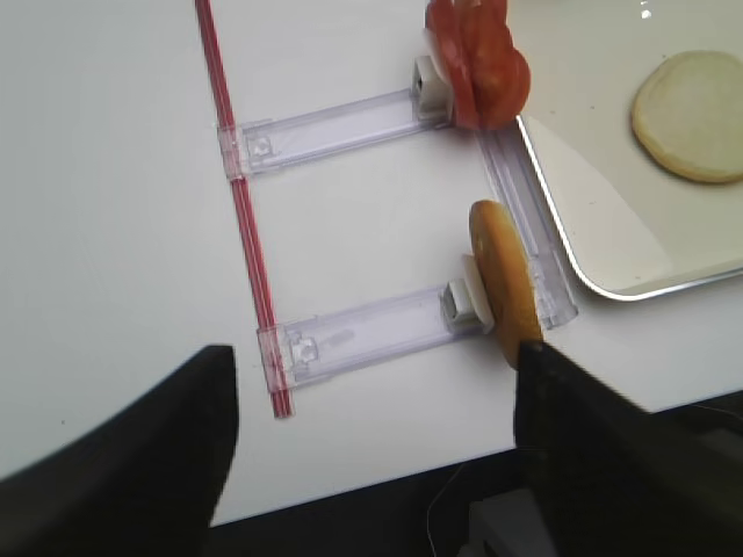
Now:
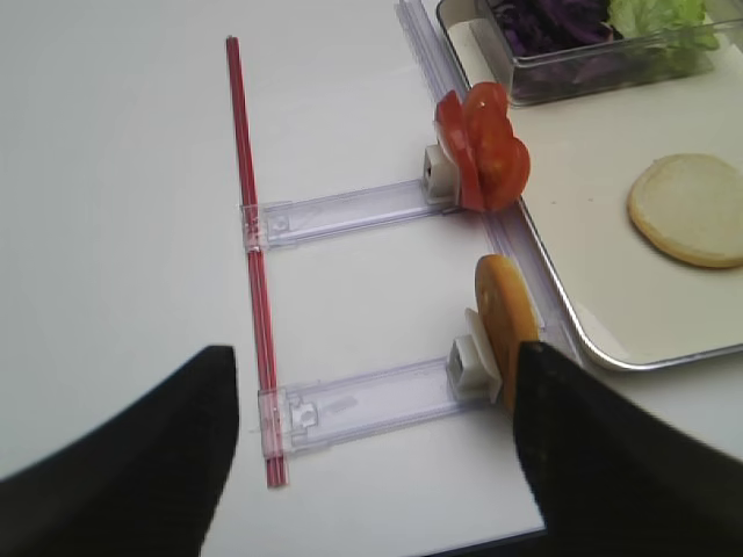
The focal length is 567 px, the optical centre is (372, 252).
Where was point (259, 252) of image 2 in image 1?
[242, 180]
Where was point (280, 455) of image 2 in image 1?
[284, 388]
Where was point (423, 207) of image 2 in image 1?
[413, 122]
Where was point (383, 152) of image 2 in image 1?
[369, 55]
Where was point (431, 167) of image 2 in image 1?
[422, 81]
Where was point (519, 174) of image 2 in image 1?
[518, 92]
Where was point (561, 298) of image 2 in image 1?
[556, 227]
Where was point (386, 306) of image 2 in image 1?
[378, 236]
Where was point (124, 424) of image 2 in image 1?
on the gripper
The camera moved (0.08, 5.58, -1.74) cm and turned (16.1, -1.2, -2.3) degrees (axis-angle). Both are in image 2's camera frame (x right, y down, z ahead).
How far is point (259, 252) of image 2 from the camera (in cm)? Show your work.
Same point in image 1: (242, 180)
Lens distortion: small
With the camera's turn undone = (242, 180) rotated by (-16.1, 1.2, 2.3) degrees = (254, 335)
Parallax in y = 335 - 252 = 83 px
Pixels from centre = 335 - 252 = 83 px
Depth = (focal length * move down - pixels from centre * move ahead) / parallax = (567 * 5.58 - 83 * (-1.74)) / 83 = (3163.86 - (-144.42)) / 83 = 3308.28 / 83 = 39.9 cm
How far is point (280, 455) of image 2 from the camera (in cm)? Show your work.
Same point in image 1: (284, 388)
Lens distortion: small
With the camera's turn undone = (284, 388) rotated by (-16.1, 1.2, 2.3) degrees = (277, 569)
Parallax in y = 569 - 455 = 114 px
Pixels from centre = 569 - 252 = 317 px
Depth = (focal length * move down - pixels from centre * move ahead) / parallax = (567 * 5.58 - 317 * (-1.74)) / 114 = (3163.86 - (-551.58)) / 114 = 3715.44 / 114 = 32.6 cm
